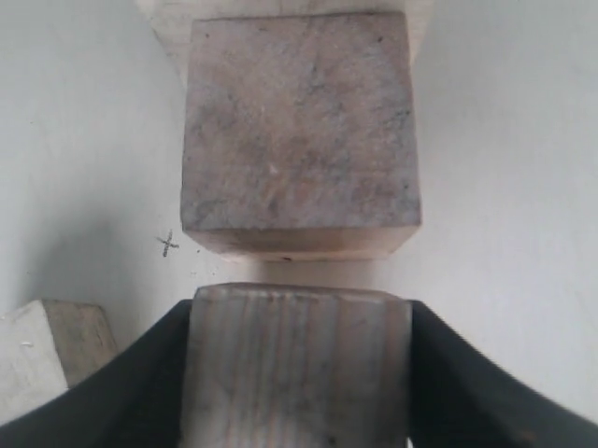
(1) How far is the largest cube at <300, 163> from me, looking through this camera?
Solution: 11.7 centimeters.
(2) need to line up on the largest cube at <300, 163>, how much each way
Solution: Right 0.1 centimeters, then up 4.1 centimeters.
